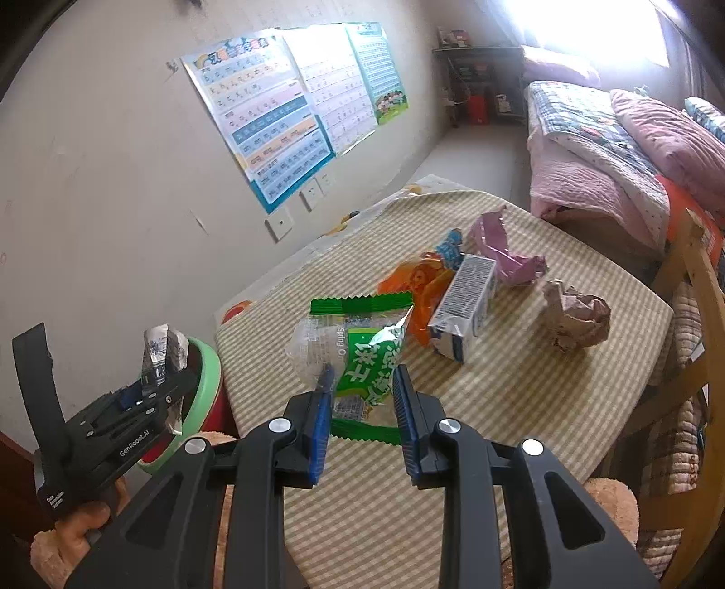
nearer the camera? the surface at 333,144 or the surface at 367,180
The surface at 333,144
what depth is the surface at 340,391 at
Around 10.8 cm
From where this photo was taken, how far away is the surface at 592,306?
Around 20.2 cm
